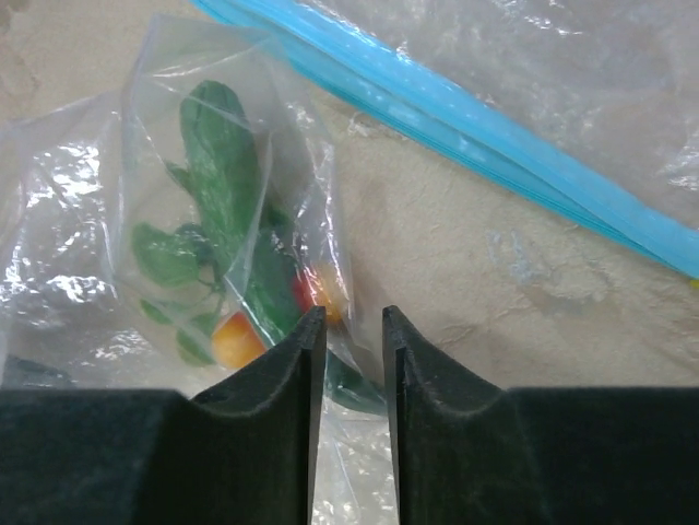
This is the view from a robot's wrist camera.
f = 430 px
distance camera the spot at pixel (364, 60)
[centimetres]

About 14.5 centimetres

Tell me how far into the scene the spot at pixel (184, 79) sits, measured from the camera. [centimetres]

About 18.3 centimetres

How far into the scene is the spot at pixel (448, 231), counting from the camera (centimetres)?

About 16.9 centimetres

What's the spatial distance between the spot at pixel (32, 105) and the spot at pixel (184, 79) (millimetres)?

About 135 millimetres

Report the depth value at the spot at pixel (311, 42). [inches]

About 5.9 inches

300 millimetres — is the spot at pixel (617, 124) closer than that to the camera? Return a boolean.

True

